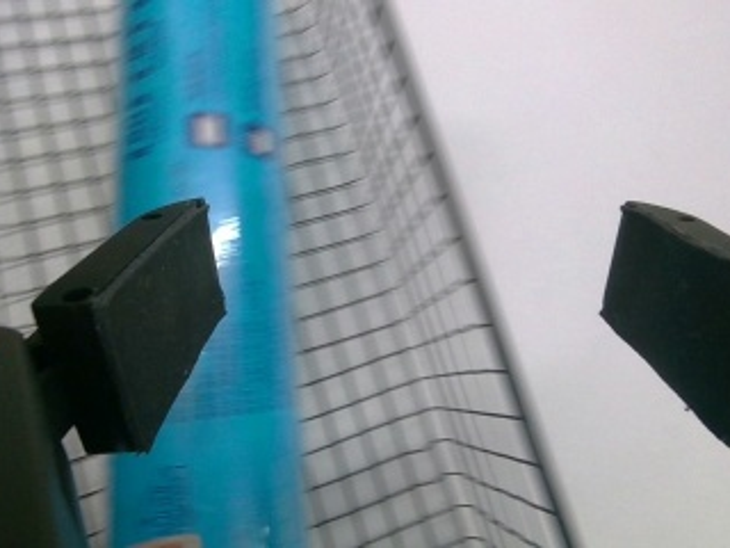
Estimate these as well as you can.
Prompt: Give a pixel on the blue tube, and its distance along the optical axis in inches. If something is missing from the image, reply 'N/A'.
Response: <201, 172>, 6.0 in

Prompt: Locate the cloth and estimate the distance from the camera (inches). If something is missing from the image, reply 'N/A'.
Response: N/A

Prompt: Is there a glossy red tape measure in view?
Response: No.

